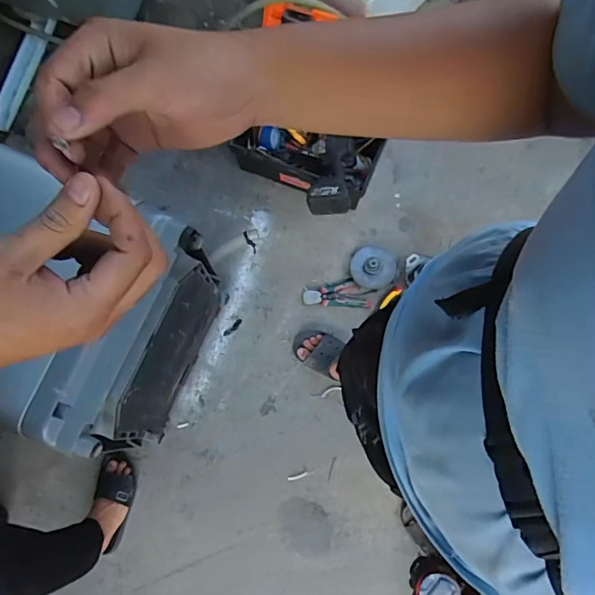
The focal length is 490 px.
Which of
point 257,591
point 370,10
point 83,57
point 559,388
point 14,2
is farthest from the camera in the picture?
point 14,2

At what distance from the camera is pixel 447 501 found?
376mm

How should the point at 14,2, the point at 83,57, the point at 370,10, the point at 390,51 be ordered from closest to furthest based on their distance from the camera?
the point at 83,57
the point at 390,51
the point at 370,10
the point at 14,2

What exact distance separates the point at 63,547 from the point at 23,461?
44.3 cm

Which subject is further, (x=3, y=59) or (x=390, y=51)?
(x=3, y=59)

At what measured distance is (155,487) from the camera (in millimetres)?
1395

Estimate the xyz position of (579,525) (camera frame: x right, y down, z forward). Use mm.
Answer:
(143, 116, 247)

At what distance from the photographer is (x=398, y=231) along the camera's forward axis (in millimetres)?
1593

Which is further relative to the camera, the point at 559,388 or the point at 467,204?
the point at 467,204

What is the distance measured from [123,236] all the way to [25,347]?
0.263 ft

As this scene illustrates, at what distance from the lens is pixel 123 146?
0.335m

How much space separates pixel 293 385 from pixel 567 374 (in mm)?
1272

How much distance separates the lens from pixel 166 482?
140.3cm

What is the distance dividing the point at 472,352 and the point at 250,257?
1.262m

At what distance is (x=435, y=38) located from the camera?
0.361 m

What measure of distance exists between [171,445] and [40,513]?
420 mm

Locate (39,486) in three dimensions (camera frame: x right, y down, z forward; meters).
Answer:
(-0.767, 0.560, 1.399)

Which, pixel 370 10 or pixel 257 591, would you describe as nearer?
pixel 257 591

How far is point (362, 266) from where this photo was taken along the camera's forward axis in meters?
1.516

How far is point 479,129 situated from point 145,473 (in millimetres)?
1333

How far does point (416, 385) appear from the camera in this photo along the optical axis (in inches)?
16.49

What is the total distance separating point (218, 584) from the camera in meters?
1.348

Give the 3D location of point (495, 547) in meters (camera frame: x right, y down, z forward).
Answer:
(0.137, 0.175, 0.337)
